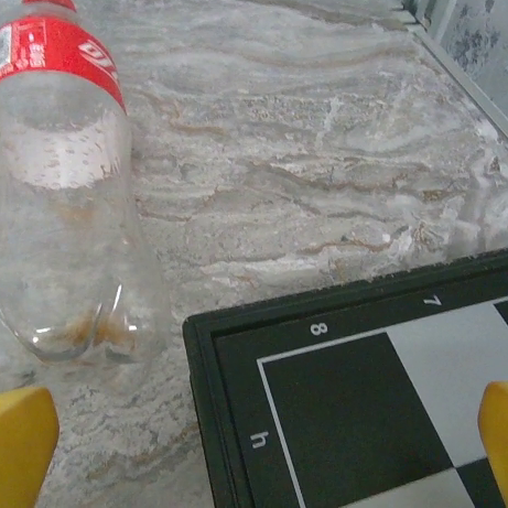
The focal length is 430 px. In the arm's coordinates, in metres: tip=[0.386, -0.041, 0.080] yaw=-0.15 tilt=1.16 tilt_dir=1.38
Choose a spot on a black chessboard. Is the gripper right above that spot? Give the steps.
Black chessboard: at (407, 387)
Going straight down, the gripper lands at: (264, 437)
Gap right in the picture ≈ 0.040 m
Gap up in the picture ≈ 0.013 m
Picture right, in the arm's axes = (cos(yaw), sin(yaw)) = (cos(-0.15), sin(-0.15)) = (0.989, -0.149)
Picture up, in the arm's axes = (-sin(yaw), cos(yaw)) = (0.149, 0.989)
Move = gap right * picture right + gap up * picture up = 0.040 * (0.989, -0.149) + 0.013 * (0.149, 0.989) = (0.041, 0.007) m
New position = tip + move = (0.386, -0.041) + (0.041, 0.007) = (0.427, -0.034) m
Length of the move = sqrt(0.041^2 + 0.007^2) = 0.042 m
Lined up (within 0.02 m)? 0.042 >= 0.02, so no
